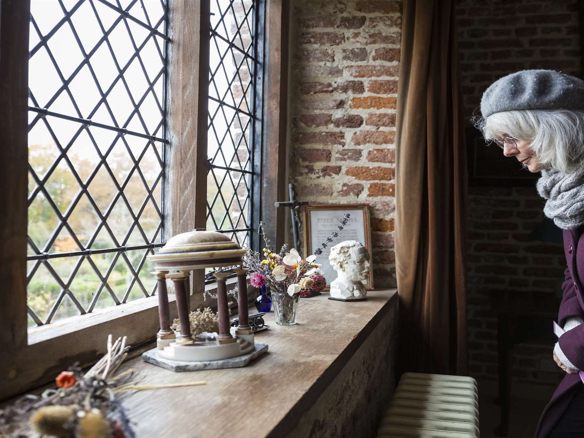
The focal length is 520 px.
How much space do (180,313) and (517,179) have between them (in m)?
3.34

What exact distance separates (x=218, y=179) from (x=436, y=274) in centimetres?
129

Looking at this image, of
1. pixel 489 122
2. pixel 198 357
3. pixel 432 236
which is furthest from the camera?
pixel 432 236

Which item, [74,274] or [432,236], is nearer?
[74,274]

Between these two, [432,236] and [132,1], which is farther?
[432,236]

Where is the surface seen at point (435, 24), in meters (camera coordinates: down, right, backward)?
(-1.07, 0.79, -2.84)

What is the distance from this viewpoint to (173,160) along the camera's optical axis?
6.63ft

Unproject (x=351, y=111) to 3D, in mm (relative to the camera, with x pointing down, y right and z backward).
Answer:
(-615, 343, -2977)

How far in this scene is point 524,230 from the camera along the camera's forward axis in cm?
407

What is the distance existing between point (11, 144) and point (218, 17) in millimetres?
1499

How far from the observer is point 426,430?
190 centimetres

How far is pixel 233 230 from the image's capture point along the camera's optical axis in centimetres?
259

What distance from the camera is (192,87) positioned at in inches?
79.4

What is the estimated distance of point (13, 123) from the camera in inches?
45.0

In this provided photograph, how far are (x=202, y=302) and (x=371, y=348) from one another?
77 cm

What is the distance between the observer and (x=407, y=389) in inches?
90.7

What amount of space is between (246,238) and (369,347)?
92 centimetres

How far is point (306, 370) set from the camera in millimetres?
1442

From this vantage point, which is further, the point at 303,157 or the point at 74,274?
the point at 303,157

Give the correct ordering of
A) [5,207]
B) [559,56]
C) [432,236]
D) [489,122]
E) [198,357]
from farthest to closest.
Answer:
[559,56]
[432,236]
[489,122]
[198,357]
[5,207]

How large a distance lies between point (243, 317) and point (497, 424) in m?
2.83

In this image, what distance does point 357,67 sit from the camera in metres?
2.97

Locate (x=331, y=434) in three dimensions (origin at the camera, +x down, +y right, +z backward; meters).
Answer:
(0.67, 0.12, -1.62)
